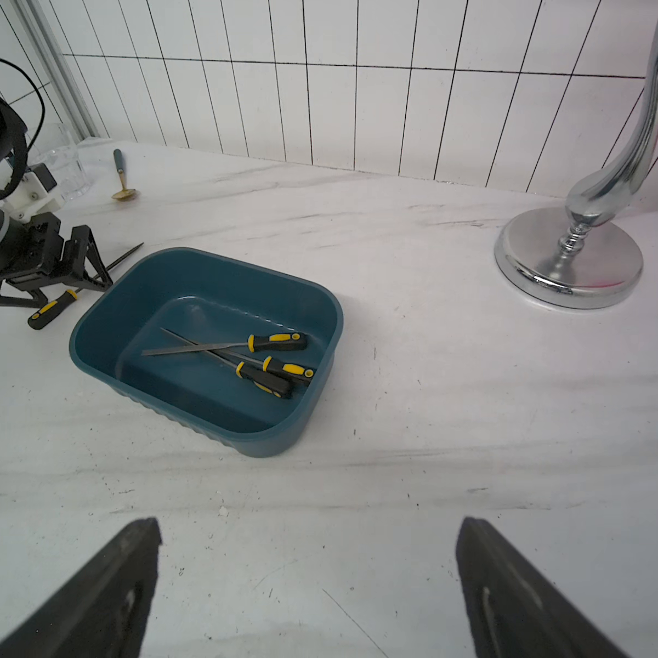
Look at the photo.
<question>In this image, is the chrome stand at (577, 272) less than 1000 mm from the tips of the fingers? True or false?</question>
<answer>True</answer>
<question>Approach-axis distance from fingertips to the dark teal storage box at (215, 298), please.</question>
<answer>About 0.343 m</answer>
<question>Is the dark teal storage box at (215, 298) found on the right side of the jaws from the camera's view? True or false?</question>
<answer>False</answer>
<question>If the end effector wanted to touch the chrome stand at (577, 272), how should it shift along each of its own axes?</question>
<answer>Right 0.292 m, then down 0.041 m, then forward 0.329 m</answer>
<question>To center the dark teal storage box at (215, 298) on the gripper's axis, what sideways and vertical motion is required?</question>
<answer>Left 0.116 m, then down 0.076 m</answer>
